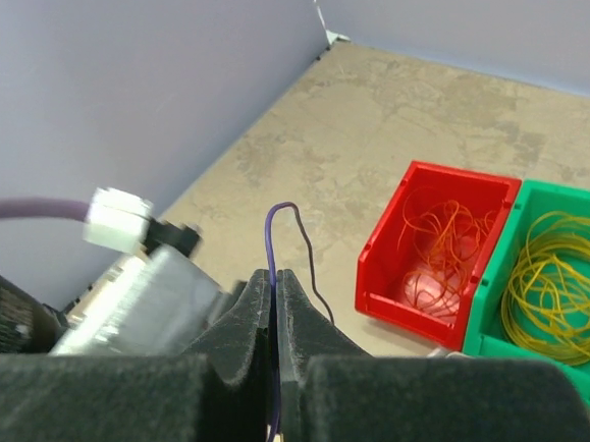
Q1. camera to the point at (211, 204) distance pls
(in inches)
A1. 28.9 inches

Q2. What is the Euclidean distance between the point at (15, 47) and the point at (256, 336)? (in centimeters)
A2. 64.3 centimeters

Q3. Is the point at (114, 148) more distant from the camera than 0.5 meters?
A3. yes

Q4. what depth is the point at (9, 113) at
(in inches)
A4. 23.2 inches

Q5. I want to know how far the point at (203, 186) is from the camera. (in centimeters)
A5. 76.8 centimeters

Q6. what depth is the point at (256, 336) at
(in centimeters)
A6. 8.7 centimeters

